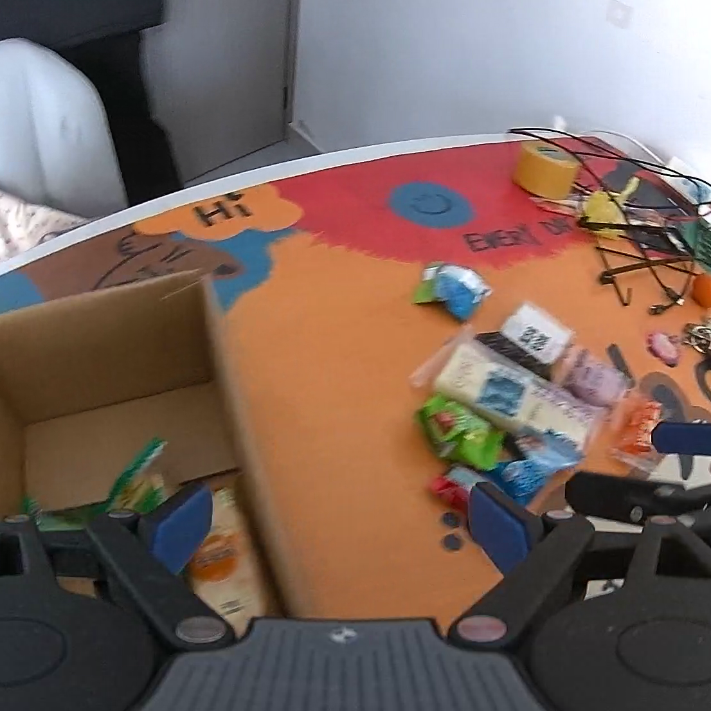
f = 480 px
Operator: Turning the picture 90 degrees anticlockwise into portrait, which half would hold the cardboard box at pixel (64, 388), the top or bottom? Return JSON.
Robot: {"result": "bottom"}
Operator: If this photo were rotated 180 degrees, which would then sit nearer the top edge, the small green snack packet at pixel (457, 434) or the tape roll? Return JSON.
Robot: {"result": "the small green snack packet"}
